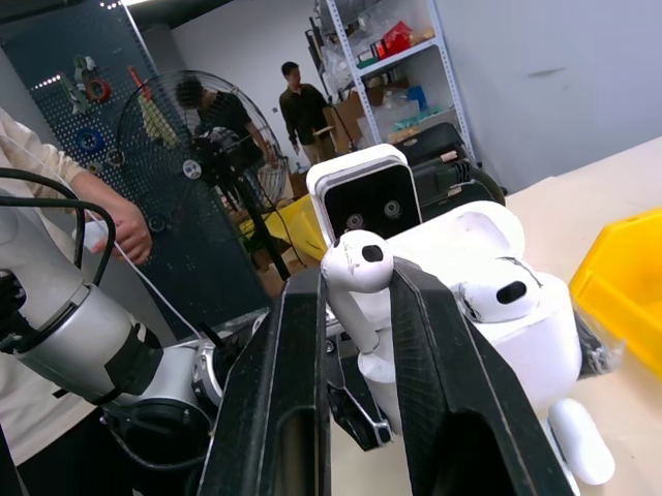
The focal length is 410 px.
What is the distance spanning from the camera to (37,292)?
242 millimetres

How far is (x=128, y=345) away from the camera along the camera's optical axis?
287 millimetres

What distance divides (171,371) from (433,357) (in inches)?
11.35

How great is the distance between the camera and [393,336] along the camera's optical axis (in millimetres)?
95

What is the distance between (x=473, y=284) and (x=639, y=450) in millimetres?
212

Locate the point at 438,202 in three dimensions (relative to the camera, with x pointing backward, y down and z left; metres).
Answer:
(-0.196, -0.022, -0.054)

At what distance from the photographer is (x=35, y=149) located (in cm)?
82.1

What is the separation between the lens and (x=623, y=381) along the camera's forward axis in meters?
0.270

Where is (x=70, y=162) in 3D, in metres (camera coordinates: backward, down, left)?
(-0.873, -0.183, 0.558)

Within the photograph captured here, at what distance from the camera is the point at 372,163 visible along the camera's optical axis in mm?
177

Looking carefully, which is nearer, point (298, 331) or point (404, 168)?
point (298, 331)

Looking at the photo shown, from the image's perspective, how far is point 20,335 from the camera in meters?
0.237

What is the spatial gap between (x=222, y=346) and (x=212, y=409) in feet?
0.156

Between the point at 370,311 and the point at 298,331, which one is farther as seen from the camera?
the point at 370,311

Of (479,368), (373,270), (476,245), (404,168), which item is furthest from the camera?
(404,168)

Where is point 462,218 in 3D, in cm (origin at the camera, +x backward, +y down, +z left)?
(-13.7, -1.0, -4.6)

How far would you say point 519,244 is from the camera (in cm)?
11.7

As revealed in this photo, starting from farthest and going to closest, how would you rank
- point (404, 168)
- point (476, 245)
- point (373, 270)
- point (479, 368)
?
1. point (404, 168)
2. point (476, 245)
3. point (373, 270)
4. point (479, 368)

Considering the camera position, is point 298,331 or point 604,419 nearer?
point 298,331

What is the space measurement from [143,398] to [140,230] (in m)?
0.558

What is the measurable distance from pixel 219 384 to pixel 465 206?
0.235 meters

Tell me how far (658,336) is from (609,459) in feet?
0.306

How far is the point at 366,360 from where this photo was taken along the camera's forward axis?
0.120 m
